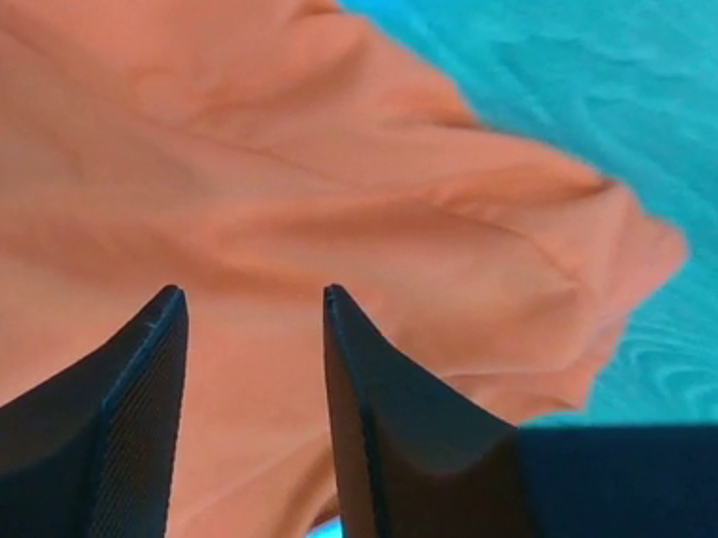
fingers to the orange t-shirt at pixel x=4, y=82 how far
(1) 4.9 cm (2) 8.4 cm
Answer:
2
